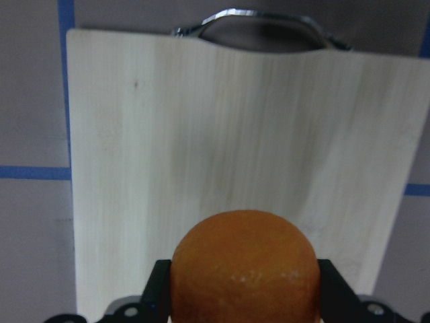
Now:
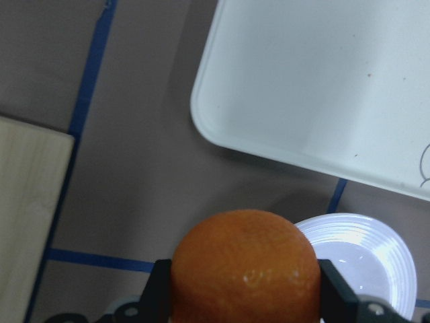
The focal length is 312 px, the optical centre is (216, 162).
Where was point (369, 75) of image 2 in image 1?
out of view
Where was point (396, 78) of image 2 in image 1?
out of view
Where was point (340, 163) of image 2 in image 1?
out of view
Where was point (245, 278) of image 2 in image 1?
moved
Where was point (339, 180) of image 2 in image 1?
out of view
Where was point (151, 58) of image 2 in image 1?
out of view
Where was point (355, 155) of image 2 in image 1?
out of view
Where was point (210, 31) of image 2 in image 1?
out of view
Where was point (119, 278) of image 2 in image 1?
out of view
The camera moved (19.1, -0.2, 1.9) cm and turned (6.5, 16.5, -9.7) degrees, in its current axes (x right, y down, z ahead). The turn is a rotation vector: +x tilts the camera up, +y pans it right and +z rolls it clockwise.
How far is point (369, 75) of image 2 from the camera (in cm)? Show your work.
Match in image 1: out of view, so can't triangulate
Estimated depth ≈ 28.3 cm
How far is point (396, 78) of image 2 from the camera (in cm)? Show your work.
Match in image 1: out of view, so can't triangulate
Estimated depth ≈ 29.2 cm
